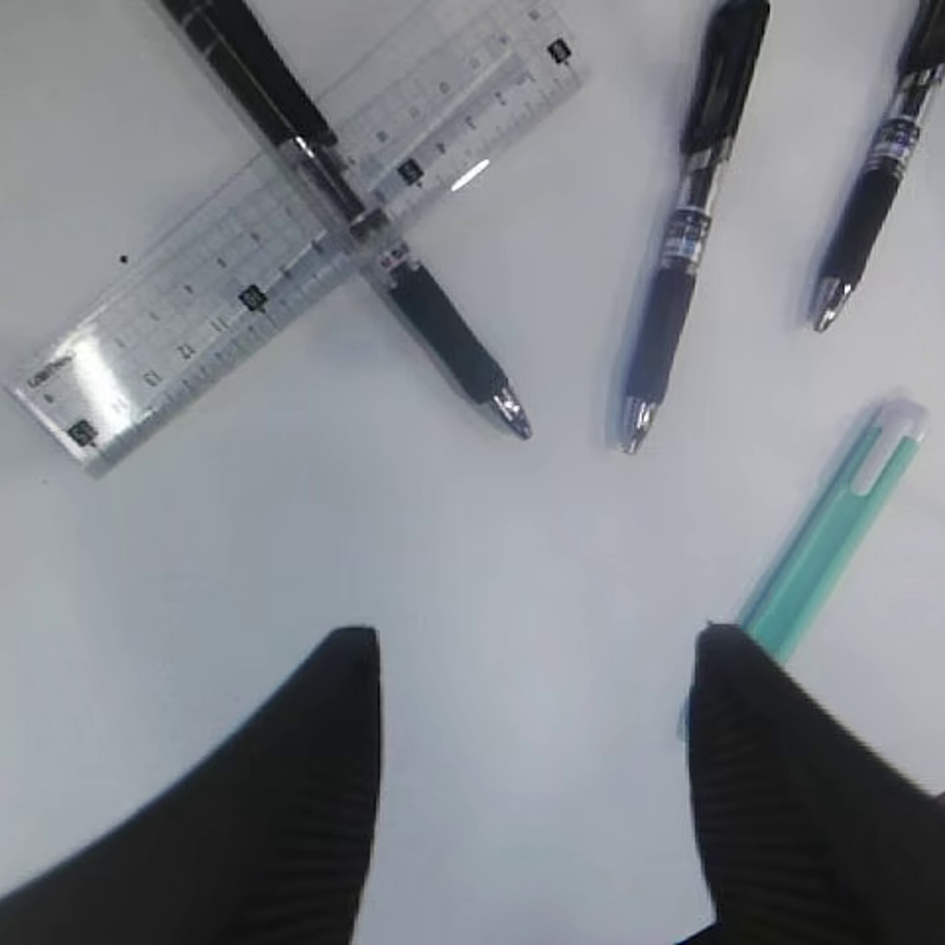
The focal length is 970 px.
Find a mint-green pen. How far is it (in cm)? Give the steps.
Position in the image: (833, 538)
Edges: (810, 508), (861, 541)
Apparent span = √((861 - 810)² + (541 - 508)²) = 61 px
Actual span ≈ 1.8 cm
Distance = focal length · actual span / apparent span = 970 · 1.8 / 61 = 28.6 cm
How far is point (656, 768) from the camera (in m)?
0.29
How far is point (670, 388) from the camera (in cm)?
28.6
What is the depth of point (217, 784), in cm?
8.2
